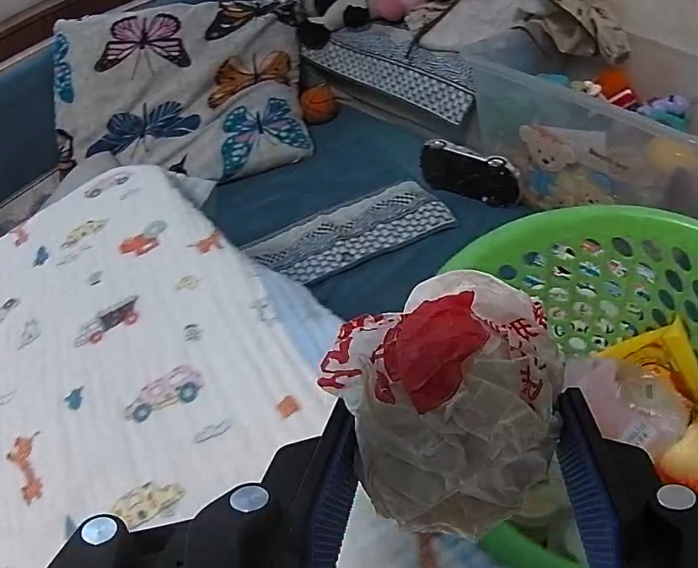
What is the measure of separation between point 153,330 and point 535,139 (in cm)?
61.4

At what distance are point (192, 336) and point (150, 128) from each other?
0.840 metres

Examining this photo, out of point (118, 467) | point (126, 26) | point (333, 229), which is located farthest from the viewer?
point (126, 26)

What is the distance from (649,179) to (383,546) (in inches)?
23.12

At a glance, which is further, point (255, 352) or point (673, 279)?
point (673, 279)

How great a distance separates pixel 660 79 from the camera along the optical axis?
2.383 feet

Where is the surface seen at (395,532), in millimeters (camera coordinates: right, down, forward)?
(16, 108, 207)

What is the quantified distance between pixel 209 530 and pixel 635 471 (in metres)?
0.071

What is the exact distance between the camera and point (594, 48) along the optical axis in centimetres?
76.4

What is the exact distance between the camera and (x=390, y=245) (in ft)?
2.615

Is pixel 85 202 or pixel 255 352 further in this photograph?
pixel 85 202

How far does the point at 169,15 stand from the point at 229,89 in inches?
9.07

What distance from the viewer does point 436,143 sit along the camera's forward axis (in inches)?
33.34

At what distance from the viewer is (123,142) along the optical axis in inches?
39.15

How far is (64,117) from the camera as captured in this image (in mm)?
965

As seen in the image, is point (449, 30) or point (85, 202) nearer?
point (85, 202)

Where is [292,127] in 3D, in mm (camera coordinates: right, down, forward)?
(-127, -326, 1068)

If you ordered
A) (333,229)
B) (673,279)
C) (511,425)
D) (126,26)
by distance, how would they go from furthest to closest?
(126,26), (333,229), (673,279), (511,425)

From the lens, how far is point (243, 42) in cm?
107.4

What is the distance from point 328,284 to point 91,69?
0.714 meters

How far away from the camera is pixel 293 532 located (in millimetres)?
75

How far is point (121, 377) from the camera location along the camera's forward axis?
300mm

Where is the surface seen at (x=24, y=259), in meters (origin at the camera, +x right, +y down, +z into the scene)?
(-0.307, -0.020, 0.417)
